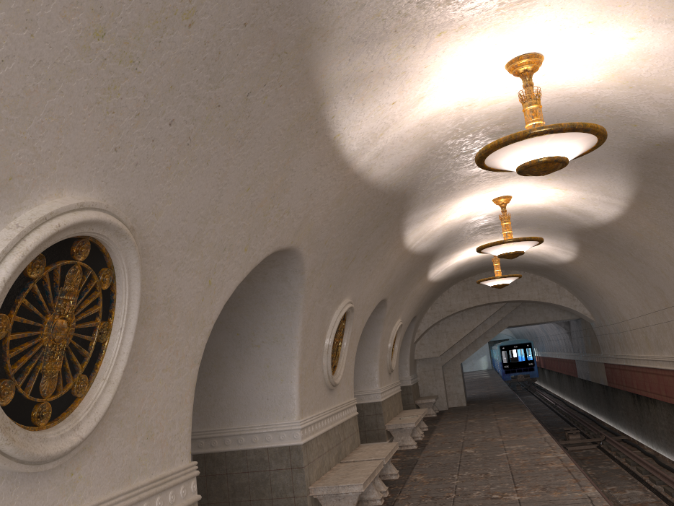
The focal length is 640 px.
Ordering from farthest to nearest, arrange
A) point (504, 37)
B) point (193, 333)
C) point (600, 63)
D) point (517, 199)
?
point (517, 199)
point (600, 63)
point (504, 37)
point (193, 333)

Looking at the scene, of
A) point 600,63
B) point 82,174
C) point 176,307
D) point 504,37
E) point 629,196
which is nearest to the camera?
point 82,174

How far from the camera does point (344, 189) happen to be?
5990 mm

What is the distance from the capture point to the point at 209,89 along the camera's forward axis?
3307 millimetres

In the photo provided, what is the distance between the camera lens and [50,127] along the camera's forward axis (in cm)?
252

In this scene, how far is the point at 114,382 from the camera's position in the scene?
3.31m

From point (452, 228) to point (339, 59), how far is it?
7.31 metres

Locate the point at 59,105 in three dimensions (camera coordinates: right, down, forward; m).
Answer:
(-1.09, -0.58, 2.51)

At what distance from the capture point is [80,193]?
284 centimetres

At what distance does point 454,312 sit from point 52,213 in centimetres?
1726

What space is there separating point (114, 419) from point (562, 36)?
13.4 feet

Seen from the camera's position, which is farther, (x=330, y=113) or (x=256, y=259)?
(x=256, y=259)

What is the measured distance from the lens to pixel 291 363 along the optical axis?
23.2 ft

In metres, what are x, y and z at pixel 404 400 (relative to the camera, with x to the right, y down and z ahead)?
(1.95, 4.27, 18.54)

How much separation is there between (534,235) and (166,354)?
10.5m

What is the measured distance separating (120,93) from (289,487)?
527cm

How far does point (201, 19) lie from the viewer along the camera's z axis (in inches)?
114

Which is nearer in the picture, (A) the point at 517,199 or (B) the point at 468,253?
(A) the point at 517,199

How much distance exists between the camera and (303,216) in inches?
219

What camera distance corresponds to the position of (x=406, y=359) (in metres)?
18.7

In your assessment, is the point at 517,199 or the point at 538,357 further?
the point at 538,357

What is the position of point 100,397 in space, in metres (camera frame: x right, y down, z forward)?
(-1.19, 0.73, 3.22)

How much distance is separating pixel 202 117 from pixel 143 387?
162 centimetres
